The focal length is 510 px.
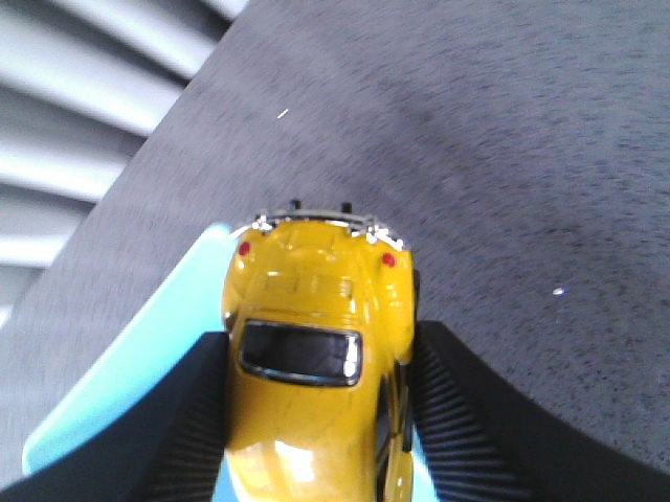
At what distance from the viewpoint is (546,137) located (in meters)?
0.347

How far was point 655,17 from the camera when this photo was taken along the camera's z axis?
1.076 feet

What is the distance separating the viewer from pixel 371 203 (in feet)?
1.313

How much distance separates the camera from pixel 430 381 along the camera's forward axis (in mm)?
103

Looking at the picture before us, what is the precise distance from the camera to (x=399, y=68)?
1.336ft

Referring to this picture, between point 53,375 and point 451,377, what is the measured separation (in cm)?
54.4

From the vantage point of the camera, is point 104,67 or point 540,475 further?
point 104,67

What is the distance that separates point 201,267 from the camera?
0.353 meters

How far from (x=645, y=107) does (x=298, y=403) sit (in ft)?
1.054

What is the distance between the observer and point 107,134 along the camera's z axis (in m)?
0.497

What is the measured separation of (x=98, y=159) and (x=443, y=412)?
19.11 inches

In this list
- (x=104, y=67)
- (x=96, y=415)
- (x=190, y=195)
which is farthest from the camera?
(x=190, y=195)

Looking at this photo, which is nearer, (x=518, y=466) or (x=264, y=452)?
(x=518, y=466)

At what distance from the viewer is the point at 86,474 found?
0.067 m

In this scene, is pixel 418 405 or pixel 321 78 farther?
pixel 321 78

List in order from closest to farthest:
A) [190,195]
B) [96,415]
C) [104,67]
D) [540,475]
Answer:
[540,475], [96,415], [104,67], [190,195]

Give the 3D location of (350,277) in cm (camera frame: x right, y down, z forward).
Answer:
(0.3, 1.0, 10.2)

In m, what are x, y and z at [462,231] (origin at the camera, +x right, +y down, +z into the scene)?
(0.089, 0.003, 0.363)

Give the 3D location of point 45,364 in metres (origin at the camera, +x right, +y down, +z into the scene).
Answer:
(-0.299, 0.141, 0.533)

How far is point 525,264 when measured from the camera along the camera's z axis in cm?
34.0

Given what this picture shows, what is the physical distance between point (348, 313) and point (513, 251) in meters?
0.272

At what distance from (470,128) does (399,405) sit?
29.7 centimetres

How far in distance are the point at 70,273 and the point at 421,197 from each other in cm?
38.0
